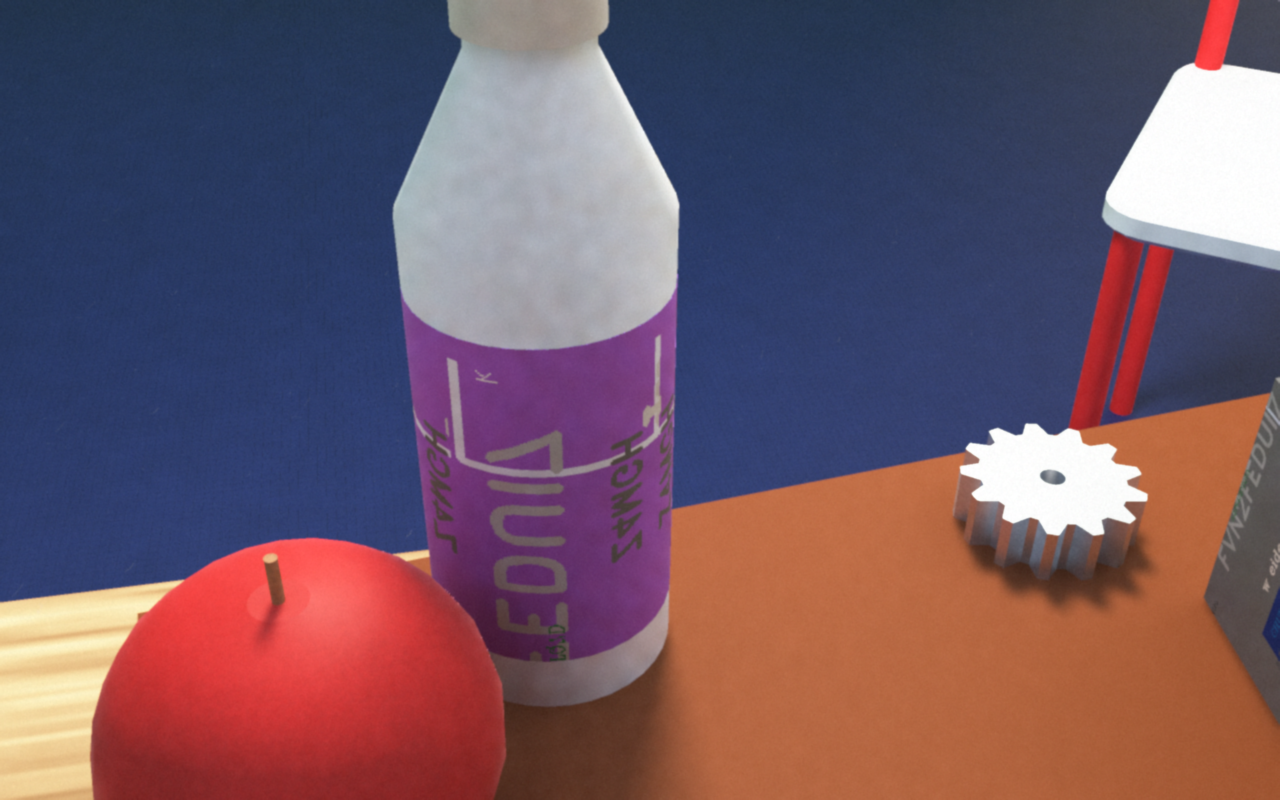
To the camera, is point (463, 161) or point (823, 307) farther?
point (823, 307)

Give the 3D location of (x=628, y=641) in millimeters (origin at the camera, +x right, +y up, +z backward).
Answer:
(-3, -57, -319)

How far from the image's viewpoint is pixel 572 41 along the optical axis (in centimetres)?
24.7

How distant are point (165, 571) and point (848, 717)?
130.2 centimetres

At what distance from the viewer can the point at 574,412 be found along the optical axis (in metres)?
0.274

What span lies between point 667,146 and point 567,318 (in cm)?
219.5

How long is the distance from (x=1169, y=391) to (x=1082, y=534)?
1.546m

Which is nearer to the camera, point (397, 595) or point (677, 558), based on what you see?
point (397, 595)

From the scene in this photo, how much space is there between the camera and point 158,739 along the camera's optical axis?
9.18 inches

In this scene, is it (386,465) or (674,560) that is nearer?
(674,560)

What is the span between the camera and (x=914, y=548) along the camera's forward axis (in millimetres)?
369

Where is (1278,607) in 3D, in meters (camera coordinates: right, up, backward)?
(0.149, -0.048, -0.316)

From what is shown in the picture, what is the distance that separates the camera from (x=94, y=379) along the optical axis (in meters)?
1.793

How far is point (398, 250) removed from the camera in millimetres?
274

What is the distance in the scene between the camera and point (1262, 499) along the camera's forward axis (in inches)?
12.65

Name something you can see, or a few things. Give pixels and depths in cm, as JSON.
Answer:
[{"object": "bottle", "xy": [543, 350], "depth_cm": 26.5}]

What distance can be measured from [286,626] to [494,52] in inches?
4.34

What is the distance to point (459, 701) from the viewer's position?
249mm
